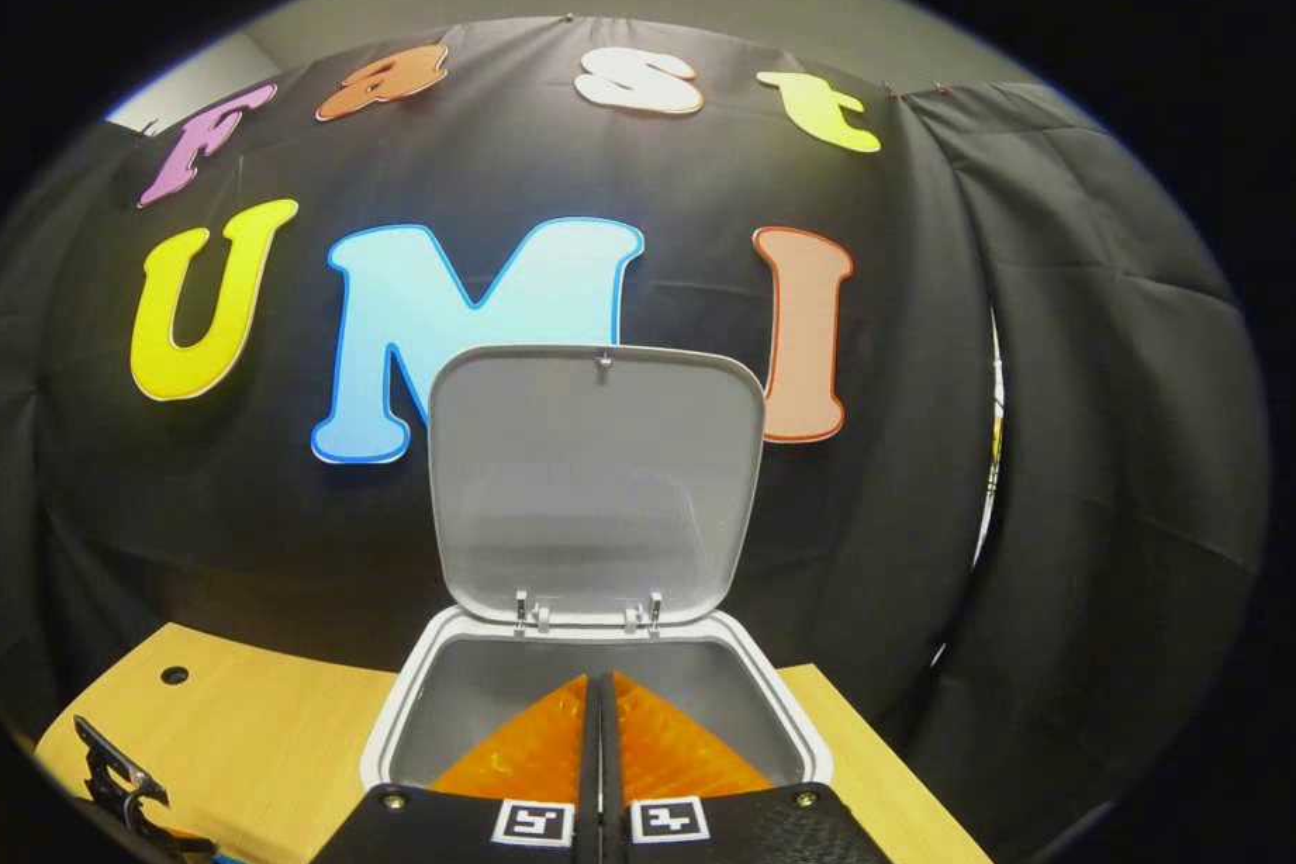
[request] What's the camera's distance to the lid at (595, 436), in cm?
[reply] Around 23.3cm.
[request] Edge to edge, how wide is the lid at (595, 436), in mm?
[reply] Around 183mm.
